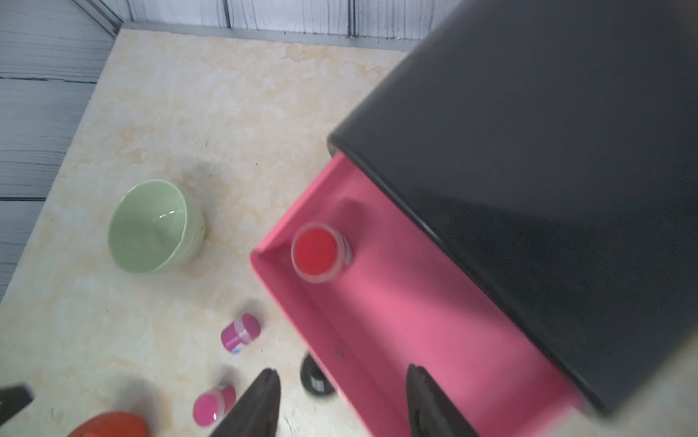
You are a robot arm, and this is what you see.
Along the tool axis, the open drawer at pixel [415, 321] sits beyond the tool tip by 6 cm.
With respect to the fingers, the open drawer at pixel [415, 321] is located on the right.
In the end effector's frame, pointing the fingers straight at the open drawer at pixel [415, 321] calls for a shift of 5 cm right and 4 cm down.
